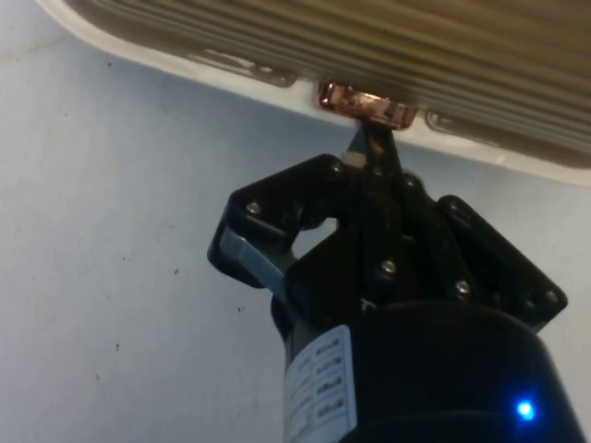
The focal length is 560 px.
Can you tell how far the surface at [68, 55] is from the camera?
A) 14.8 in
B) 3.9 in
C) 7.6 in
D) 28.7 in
A)
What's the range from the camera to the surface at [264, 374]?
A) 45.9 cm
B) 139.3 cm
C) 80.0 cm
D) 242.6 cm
A)
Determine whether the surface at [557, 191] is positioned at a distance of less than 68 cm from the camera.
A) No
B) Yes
B)
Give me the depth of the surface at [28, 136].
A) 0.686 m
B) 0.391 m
B)
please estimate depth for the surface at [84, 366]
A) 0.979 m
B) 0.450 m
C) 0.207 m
B)
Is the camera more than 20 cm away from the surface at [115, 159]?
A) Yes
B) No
A)
